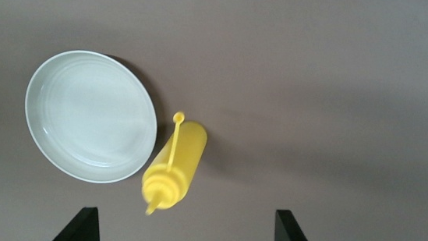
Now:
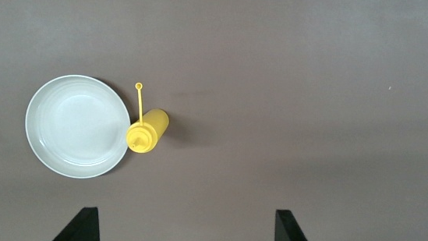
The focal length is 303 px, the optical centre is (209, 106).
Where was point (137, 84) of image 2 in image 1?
[177, 115]
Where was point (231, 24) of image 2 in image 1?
[333, 37]
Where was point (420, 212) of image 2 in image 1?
out of view
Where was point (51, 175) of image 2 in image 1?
[49, 160]
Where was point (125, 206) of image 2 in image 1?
[127, 219]
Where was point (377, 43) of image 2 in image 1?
out of view
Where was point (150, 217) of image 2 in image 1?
[153, 240]
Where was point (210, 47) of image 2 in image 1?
[292, 61]
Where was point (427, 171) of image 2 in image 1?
out of view
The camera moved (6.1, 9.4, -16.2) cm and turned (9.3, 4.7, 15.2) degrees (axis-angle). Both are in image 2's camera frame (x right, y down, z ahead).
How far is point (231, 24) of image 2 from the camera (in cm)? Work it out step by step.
In image 1: (333, 37)
Lens distortion: small
With the camera's turn undone = (333, 37) rotated by (-9.3, -4.7, -15.2) degrees = (287, 63)
Disparity in x = 287 − 231 = 56 px
Pixels from centre = 287 − 209 = 78 px
Depth = (focal length × move right − pixels from centre × move ahead) / disparity = (303 × 6.1 − 78 × (-16.2)) / 56 = (1848.3 − (-1263.6)) / 56 = 3111.9 / 56 = 55.6 cm
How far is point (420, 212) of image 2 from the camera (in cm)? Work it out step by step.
In image 1: out of view, so can't triangulate
Depth ≈ 61.1 cm
